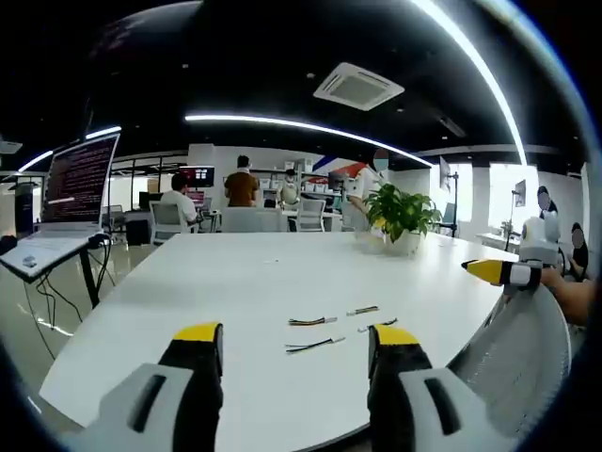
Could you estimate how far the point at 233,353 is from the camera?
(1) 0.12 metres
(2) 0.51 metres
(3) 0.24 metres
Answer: 3
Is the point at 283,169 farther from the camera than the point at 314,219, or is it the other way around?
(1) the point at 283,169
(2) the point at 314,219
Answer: 1
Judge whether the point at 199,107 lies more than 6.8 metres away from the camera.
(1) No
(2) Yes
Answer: 1
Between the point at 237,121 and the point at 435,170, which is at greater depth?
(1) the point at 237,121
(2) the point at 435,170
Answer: 2
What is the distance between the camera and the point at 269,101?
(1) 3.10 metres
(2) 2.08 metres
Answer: 1
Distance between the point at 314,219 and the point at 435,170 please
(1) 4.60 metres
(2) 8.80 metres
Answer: 1
